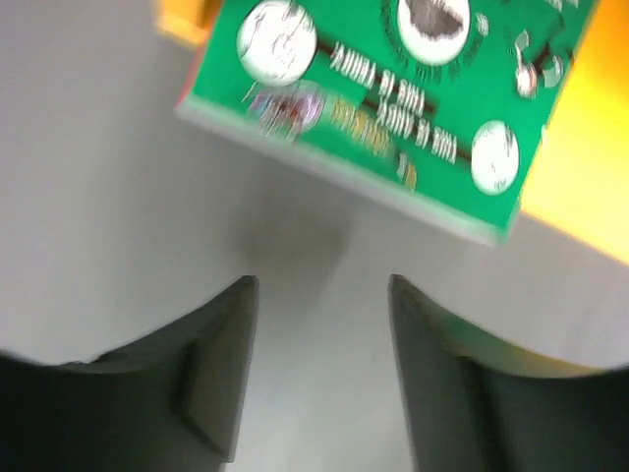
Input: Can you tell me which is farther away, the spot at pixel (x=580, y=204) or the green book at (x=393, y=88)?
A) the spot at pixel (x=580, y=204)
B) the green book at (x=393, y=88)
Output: A)
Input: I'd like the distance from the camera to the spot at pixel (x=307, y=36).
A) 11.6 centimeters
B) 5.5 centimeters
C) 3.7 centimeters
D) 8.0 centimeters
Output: A)
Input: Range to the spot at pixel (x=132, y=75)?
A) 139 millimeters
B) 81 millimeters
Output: A)
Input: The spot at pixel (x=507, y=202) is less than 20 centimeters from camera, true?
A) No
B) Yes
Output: B)
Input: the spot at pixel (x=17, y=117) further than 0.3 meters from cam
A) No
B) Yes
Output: A)
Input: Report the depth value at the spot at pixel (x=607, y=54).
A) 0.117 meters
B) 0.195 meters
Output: B)
